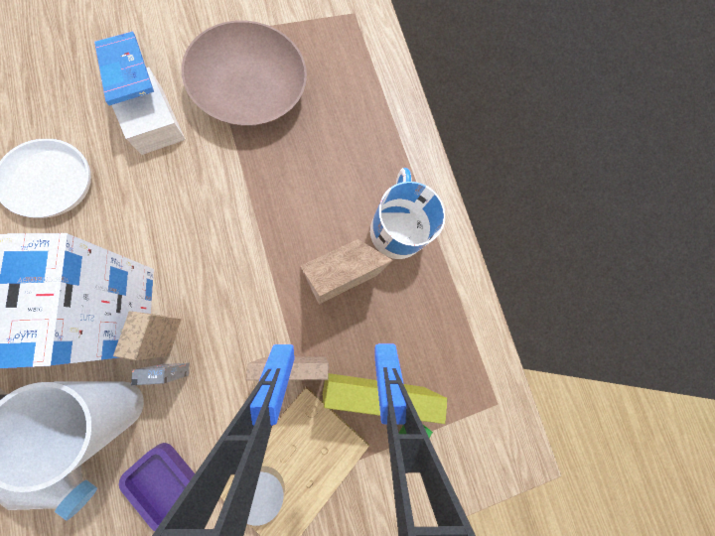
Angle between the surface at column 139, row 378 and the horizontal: 1 deg
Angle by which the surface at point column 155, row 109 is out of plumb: 90 deg
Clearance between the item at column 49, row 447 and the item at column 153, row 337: 28 millimeters
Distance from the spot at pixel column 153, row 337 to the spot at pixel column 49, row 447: 121 millimeters
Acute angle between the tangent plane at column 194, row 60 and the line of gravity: 37 deg
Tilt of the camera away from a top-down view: 14 deg
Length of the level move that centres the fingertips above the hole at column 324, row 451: 120 millimeters
